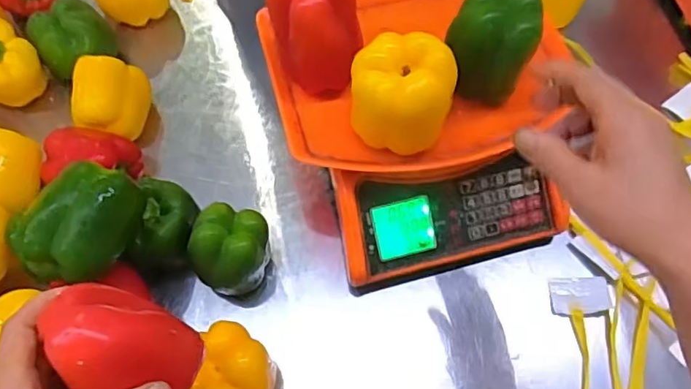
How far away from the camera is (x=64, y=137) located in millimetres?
574

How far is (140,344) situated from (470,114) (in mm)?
351

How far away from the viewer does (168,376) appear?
1.064 feet

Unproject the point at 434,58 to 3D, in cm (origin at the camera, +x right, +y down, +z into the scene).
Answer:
(7.3, -10.8, 43.9)

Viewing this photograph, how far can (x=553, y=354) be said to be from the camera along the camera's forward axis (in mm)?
725

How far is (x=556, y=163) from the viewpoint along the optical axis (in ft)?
1.072

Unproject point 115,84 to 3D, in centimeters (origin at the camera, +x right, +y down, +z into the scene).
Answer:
(-24.7, -11.7, 60.7)

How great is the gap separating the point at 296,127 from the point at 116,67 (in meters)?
0.241

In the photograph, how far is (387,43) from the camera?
0.446 meters

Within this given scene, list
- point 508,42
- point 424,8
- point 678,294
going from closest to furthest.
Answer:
point 678,294
point 508,42
point 424,8

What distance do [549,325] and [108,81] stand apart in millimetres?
636

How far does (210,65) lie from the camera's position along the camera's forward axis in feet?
2.293

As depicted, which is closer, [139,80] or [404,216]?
[404,216]

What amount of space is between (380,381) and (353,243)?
14.70 inches

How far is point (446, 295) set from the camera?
0.789 metres

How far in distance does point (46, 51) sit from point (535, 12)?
1.773ft

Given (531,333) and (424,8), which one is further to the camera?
(531,333)

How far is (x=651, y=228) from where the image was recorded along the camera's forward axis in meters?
0.292

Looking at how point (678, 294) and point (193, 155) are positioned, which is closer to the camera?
point (678, 294)

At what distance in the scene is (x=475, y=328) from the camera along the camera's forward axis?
0.772 meters

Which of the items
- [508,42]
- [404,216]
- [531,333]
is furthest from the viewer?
[531,333]

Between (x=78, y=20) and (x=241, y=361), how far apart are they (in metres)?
0.445

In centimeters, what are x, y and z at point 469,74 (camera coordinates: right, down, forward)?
(10.7, -10.2, 46.5)
